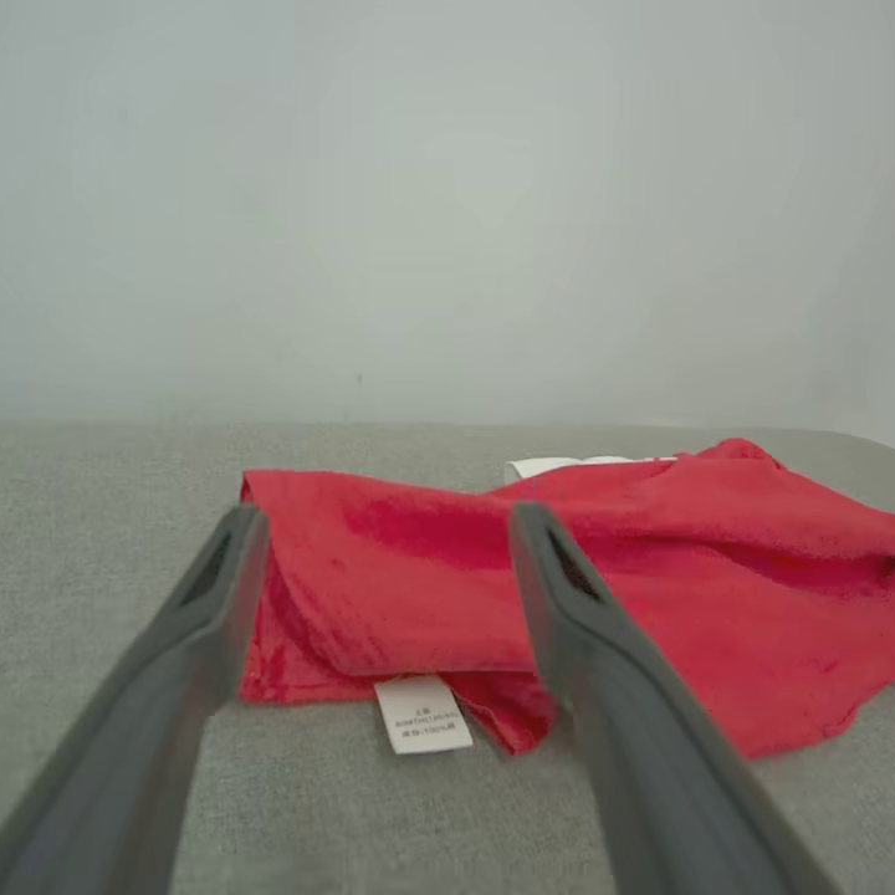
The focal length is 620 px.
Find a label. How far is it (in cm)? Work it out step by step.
Location: (423, 714)
Edges: (382, 723), (459, 708)
Size in pixels = √((459 − 382)² + (723 − 708)²) = 78 px
Actual size ≈ 2.7 cm
Depth = focal length × actual size ÷ size in pixels = 620 × 2.7 ÷ 78 = 21.5 cm
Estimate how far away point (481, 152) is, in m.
0.568
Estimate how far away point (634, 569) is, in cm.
26.6
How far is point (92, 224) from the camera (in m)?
0.502
